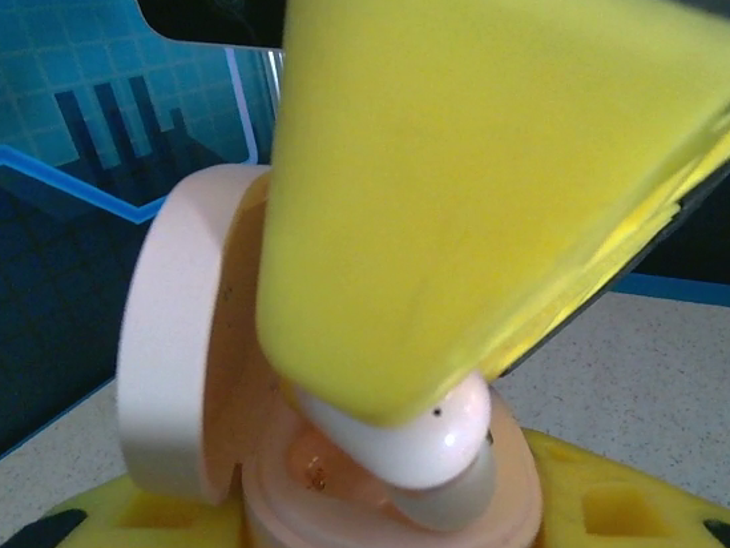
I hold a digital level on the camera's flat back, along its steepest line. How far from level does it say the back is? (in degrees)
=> Around 63 deg.
